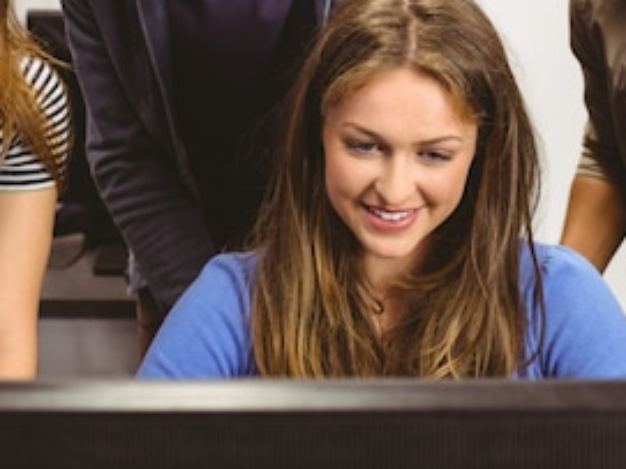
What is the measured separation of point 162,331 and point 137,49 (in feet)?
1.33

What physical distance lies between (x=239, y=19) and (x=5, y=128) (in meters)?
0.36

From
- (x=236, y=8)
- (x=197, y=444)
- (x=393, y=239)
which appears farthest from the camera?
(x=236, y=8)

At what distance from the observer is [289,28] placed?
153cm

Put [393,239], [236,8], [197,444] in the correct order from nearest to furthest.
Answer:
[197,444] < [393,239] < [236,8]

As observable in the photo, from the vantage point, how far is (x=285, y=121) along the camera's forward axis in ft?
4.37

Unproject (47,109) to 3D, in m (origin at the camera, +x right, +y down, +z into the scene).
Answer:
(-0.26, -0.12, 1.30)

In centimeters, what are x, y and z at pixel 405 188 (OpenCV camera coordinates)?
(9, -4, 121)

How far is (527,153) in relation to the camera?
51.0 inches

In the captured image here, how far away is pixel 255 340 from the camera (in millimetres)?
1256

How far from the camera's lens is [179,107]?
5.13ft

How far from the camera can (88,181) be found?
7.26 feet

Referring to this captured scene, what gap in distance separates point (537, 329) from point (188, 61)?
0.54 metres

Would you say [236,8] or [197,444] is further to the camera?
[236,8]

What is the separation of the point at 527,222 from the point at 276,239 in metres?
0.25

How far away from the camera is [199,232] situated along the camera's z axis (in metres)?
1.59

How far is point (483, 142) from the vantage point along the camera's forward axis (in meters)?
1.27

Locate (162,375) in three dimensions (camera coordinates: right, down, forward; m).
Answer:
(-0.14, 0.13, 1.23)

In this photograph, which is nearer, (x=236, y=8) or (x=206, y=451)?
(x=206, y=451)

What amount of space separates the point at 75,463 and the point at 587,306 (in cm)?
76

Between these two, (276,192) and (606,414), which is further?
(276,192)

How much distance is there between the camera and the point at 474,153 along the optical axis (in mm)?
1272

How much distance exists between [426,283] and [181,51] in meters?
0.45
